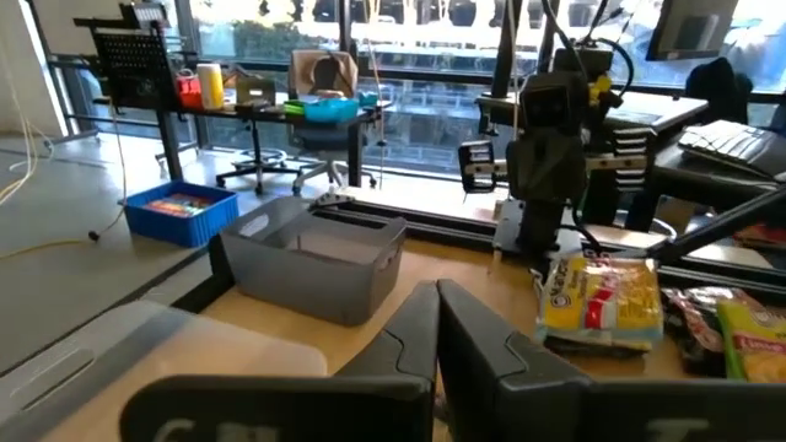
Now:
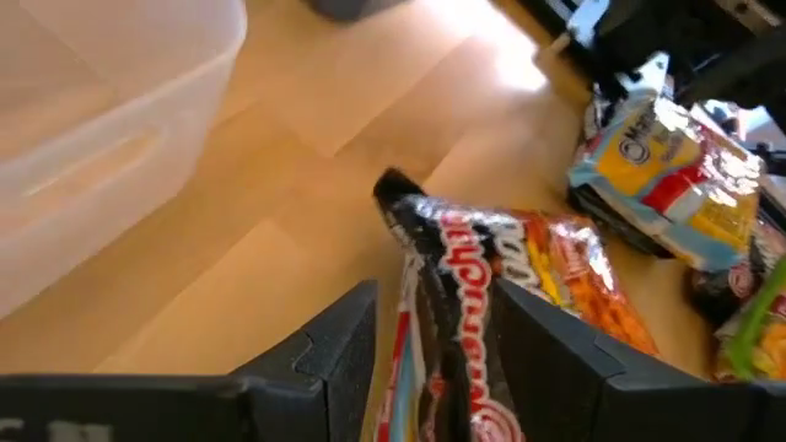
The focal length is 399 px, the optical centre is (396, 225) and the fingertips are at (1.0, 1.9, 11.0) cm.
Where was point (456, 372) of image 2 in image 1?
out of view
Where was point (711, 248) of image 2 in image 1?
[645, 333]
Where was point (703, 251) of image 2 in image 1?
[643, 337]
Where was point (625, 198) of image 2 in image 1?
[575, 331]
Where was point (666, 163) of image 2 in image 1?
[583, 297]
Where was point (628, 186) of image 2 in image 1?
[570, 323]
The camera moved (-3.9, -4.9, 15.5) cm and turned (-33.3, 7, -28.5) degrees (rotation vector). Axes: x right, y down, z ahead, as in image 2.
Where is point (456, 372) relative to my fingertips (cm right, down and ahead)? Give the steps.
Match in image 1: out of view, so can't triangulate
Depth by eye ≈ 13.5 cm
Right of the camera = (x - centre x) * depth / focal length = (456 - 396) * 13.5 / 399 = 2.0 cm
Down from the camera = (y - centre y) * depth / focal length = (372 - 225) * 13.5 / 399 = 5.0 cm
From the fingertips = (right, down, depth) - fingertips = (2.0, 5.0, 13.5) - (1.0, 1.9, 11.0) = (1.0, 3.1, 2.5) cm
Would closing now pinch that exact spot? no
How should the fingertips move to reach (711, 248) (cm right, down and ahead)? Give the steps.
Match in image 1: (645, 333)
Lens distortion: small
Without the rotation = (645, 333) rotated by (33.3, -7, 28.5) degrees = (554, 190)
Shift in x = 554 - 711 = -157 px
Pixels from centre = 554 - 396 = 158 px
Depth = (focal length * move right - pixels from centre * move ahead) / shift = (399 * (-3.9) - 158 * 15.5) / (-157) = (-1556.1 - 2449) / (-157) = -4005.1 / (-157) = 25.5 cm
Right of the camera ≈ 20.4 cm
Down from the camera ≈ 1.5 cm
From the fingertips = (right, down, depth) - fingertips = (20.4, 1.5, 25.5) - (1.0, 1.9, 11.0) = (19.4, -0.4, 14.5) cm
Would closing now pinch that exact spot? no
